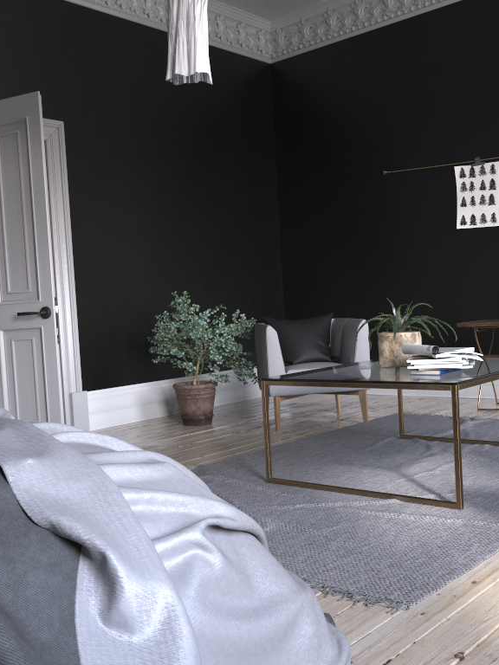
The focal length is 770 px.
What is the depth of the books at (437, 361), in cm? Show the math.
Edges: (407, 362), (468, 360)
True size ≈ 30.4 cm
Size in the image = √((468 − 407)² + (362 − 360)²) = 61 px
Depth = focal length × true size ÷ size in the image = 770 × 30.4 ÷ 61 = 383.7 cm
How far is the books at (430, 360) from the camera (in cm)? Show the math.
Edges: (406, 361), (462, 357)
True size ≈ 27.6 cm
Size in the image = √((462 − 406)² + (361 − 357)²) = 56 px
Depth = focal length × true size ÷ size in the image = 770 × 27.6 ÷ 56 = 379.5 cm
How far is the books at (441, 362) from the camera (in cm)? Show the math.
Edges: (408, 362), (474, 361)
True size ≈ 33.3 cm
Size in the image = √((474 − 408)² + (362 − 361)²) = 66 px
Depth = focal length × true size ÷ size in the image = 770 × 33.3 ÷ 66 = 388.5 cm
